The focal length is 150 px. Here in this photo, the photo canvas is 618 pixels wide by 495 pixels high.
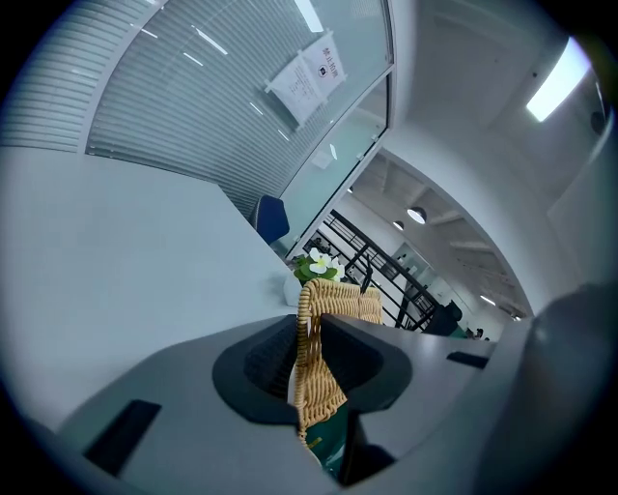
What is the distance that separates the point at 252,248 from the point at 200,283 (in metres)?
0.197

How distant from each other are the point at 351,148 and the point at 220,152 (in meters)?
1.719

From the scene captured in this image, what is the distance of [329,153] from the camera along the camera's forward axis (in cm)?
175.1

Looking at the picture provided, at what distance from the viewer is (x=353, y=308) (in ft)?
0.474

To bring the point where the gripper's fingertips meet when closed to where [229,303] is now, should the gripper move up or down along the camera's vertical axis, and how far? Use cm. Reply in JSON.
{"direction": "down", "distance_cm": 4.9}

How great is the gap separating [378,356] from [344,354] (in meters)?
0.031

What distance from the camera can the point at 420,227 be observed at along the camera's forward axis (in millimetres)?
4032

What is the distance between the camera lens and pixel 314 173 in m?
1.860

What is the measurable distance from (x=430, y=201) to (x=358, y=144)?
140.99 inches

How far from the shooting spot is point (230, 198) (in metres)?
0.738

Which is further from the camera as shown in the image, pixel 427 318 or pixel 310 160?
pixel 427 318

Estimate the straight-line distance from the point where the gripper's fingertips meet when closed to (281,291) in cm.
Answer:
24.8

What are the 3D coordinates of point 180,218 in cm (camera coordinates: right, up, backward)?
(-32.0, 6.6, -28.9)

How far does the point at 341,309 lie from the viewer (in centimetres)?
13.2

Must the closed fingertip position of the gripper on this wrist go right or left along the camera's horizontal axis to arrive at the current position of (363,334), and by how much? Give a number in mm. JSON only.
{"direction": "right", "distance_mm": 23}

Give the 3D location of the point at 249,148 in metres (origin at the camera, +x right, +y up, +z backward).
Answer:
(-0.293, 0.476, -0.614)

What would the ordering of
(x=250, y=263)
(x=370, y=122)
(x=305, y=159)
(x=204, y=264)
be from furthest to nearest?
(x=370, y=122), (x=305, y=159), (x=250, y=263), (x=204, y=264)

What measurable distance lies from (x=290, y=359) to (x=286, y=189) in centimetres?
108.5

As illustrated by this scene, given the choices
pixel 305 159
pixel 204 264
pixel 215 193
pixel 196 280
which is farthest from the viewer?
pixel 305 159

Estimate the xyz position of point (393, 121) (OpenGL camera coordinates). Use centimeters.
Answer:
(107.7, 157.5, -136.4)

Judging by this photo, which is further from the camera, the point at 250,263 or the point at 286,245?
the point at 286,245

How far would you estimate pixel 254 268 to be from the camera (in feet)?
1.130

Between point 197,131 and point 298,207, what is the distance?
1.650 meters

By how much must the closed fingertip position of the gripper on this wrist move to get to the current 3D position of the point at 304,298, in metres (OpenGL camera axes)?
(-0.011, 0.010, -0.005)

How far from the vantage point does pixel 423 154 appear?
1.497m

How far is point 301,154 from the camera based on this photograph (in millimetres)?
898

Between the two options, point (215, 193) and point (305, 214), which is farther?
point (305, 214)
